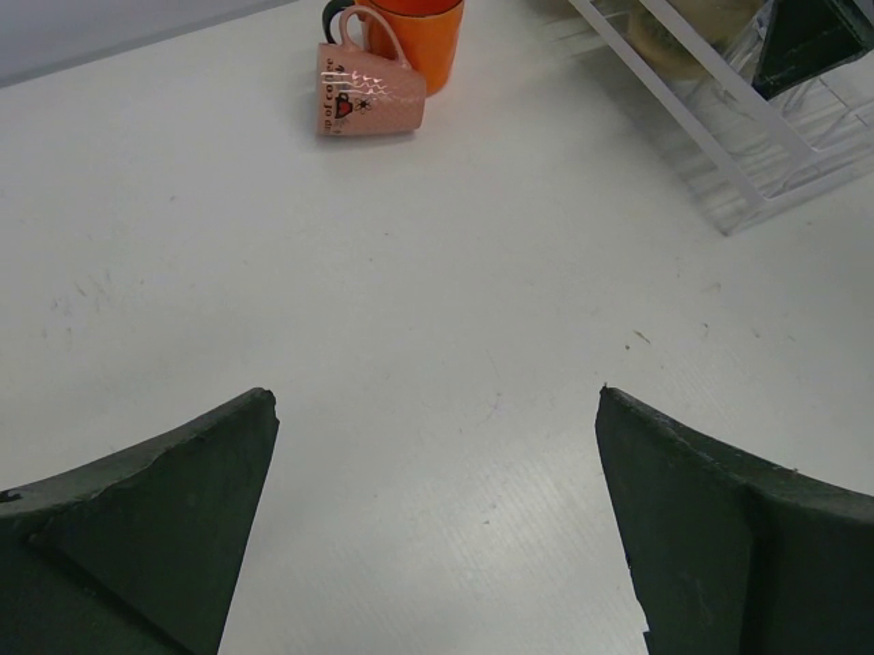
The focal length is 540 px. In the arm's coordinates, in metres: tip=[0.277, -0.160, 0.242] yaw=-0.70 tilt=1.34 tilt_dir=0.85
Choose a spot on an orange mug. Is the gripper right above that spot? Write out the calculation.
Orange mug: pixel (426, 26)
Going straight down, the gripper lands at: (404, 512)
Error right in the picture ≈ -0.002 m
Error up in the picture ≈ 0.362 m
Picture right, in the arm's axes = (cos(yaw), sin(yaw)) = (cos(-0.70), sin(-0.70)) = (0.765, -0.644)
Picture up, in the arm's axes = (-sin(yaw), cos(yaw)) = (0.644, 0.765)
Move = error right · picture right + error up · picture up = -0.002 · (0.765, -0.644) + 0.362 · (0.644, 0.765) = (0.232, 0.278) m
New position = tip + move = (0.277, -0.160) + (0.232, 0.278) = (0.509, 0.118) m
Distance to move = √(0.232² + 0.278²) = 0.362 m
Lined up (within 0.02 m)? 0.362 ≥ 0.02, so no
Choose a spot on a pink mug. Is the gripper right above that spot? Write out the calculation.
Pink mug: pixel (372, 94)
Going straight down, the gripper lands at: (404, 512)
Error right in the picture ≈ -0.042 m
Error up in the picture ≈ 0.309 m
Picture right, in the arm's axes = (cos(yaw), sin(yaw)) = (cos(-0.70), sin(-0.70)) = (0.765, -0.644)
Picture up, in the arm's axes = (-sin(yaw), cos(yaw)) = (0.644, 0.765)
Move = error right · picture right + error up · picture up = -0.042 · (0.765, -0.644) + 0.309 · (0.644, 0.765) = (0.167, 0.263) m
New position = tip + move = (0.277, -0.160) + (0.167, 0.263) = (0.444, 0.103) m
Distance to move = √(0.167² + 0.263²) = 0.312 m
Lined up (within 0.02 m)? 0.312 ≥ 0.02, so no
